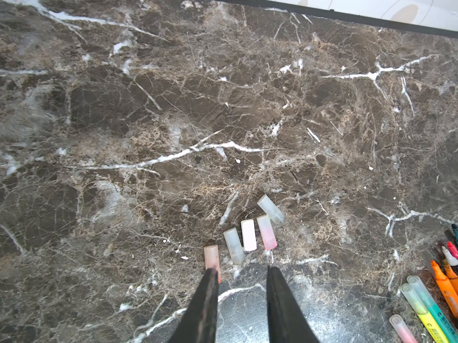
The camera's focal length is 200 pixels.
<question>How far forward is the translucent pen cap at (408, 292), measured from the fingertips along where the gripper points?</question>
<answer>10.5 centimeters</answer>
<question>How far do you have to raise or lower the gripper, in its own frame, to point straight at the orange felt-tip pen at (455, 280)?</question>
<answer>down: 18.2 centimeters</answer>
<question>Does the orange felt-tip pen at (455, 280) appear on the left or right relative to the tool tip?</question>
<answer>right</answer>
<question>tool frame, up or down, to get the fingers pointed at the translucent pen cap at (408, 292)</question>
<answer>down</answer>
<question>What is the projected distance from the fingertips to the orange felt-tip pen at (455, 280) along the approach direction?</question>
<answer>12.5 centimeters</answer>
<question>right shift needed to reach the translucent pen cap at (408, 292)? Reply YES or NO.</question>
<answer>YES</answer>
